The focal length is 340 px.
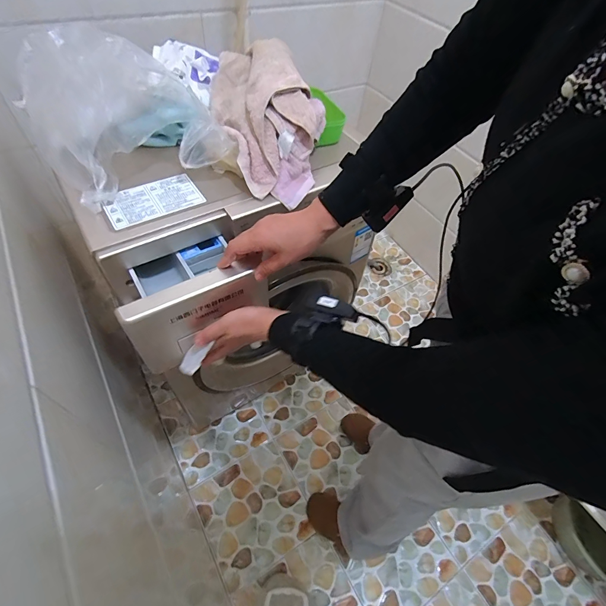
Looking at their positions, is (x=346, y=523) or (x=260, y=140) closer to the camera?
(x=260, y=140)

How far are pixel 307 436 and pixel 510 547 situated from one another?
27.05 inches

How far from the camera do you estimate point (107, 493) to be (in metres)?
1.013

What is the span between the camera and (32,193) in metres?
1.107

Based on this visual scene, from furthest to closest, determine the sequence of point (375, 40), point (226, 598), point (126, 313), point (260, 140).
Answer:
1. point (375, 40)
2. point (226, 598)
3. point (260, 140)
4. point (126, 313)

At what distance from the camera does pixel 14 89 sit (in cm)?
91.6

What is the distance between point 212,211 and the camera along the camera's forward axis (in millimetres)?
560

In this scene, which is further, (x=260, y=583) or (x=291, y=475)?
(x=291, y=475)

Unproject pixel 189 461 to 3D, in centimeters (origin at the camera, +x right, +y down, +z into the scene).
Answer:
(-36.5, 50.8, 109.0)

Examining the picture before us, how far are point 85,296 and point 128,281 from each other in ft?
3.759

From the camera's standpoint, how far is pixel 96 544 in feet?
3.067

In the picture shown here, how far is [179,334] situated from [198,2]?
1204 mm

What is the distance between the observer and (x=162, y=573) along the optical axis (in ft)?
3.053

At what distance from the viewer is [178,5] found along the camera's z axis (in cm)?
106.4

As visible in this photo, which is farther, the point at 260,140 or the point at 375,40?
the point at 375,40

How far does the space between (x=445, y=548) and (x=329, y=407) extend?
531 mm

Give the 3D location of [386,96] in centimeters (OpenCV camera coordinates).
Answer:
(39.3, -96.5, 158.8)

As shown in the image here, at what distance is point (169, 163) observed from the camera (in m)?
0.636

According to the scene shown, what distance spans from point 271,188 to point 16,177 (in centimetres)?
96.2

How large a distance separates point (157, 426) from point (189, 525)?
0.328 m

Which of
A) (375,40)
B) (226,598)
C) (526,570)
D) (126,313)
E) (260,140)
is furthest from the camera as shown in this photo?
(375,40)

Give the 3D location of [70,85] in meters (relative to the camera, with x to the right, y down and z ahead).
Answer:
(-0.352, -0.330, 0.514)

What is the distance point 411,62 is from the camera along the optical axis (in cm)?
151.3
